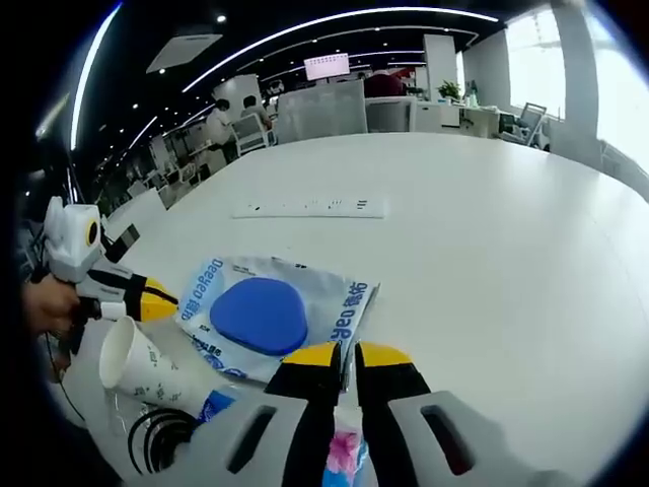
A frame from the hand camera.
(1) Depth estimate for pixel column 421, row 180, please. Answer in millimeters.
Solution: Its depth is about 386 mm.
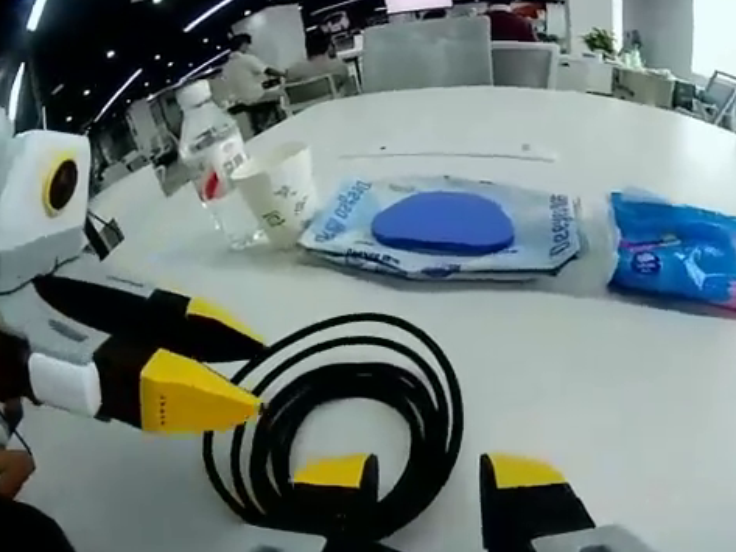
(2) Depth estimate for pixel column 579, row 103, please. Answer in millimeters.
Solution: Its depth is about 592 mm.
